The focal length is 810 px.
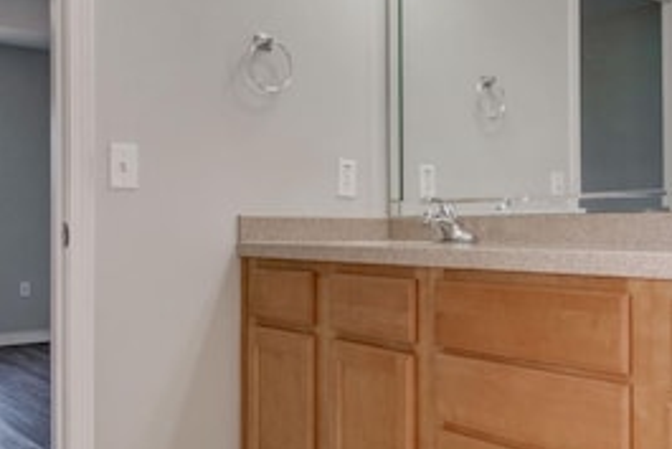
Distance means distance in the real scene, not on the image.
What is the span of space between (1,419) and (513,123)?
3.20 meters

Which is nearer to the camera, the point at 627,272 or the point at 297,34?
the point at 627,272

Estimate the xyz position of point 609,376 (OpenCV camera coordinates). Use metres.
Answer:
(0.45, 0.25, 1.28)

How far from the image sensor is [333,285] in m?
1.99

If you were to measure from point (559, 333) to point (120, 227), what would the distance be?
4.04 feet

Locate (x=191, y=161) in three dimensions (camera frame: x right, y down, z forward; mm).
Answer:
(-378, -166, 2282)

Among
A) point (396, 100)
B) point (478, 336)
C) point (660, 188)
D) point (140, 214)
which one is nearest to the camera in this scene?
point (478, 336)

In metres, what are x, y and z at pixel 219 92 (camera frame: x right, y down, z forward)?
(-0.31, -0.36, 2.33)

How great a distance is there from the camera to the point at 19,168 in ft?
23.9

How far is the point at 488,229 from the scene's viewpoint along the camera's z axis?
233 cm

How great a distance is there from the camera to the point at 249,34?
2393 mm

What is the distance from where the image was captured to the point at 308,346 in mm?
2077

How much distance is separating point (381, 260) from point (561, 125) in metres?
0.72

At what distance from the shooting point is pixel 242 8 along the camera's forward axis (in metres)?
2.38

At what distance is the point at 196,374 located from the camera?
7.48ft

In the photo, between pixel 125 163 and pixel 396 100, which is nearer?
pixel 125 163

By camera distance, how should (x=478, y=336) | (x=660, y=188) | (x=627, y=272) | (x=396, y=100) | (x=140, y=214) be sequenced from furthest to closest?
(x=396, y=100)
(x=140, y=214)
(x=660, y=188)
(x=478, y=336)
(x=627, y=272)

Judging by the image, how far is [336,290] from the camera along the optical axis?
1979 millimetres

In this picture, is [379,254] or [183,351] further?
[183,351]

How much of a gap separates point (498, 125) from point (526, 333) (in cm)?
105

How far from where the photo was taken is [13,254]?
7239mm

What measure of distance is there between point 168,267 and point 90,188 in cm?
28

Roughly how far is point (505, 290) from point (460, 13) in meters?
1.27
